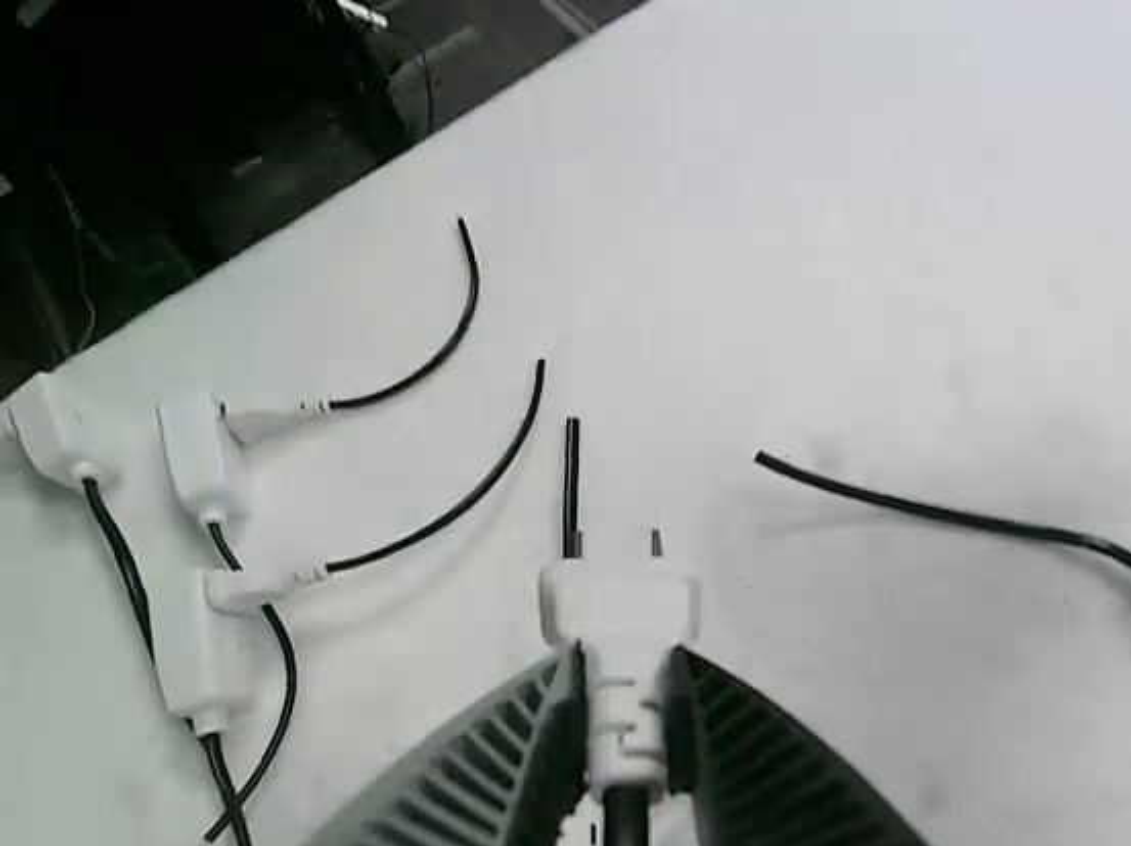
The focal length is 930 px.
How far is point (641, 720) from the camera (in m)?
0.122
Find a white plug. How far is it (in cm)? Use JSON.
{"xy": [628, 612], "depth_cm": 13.1}
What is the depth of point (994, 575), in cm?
30.5
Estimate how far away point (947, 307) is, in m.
0.328
